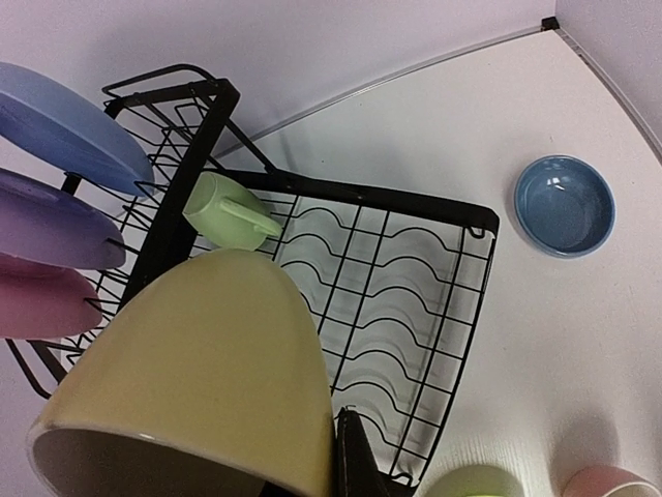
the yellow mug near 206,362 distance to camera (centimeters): 6.7
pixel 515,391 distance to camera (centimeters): 30.7
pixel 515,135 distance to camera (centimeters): 39.6
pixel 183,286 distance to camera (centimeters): 9.4
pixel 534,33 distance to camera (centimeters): 43.4
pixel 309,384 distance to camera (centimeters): 8.3
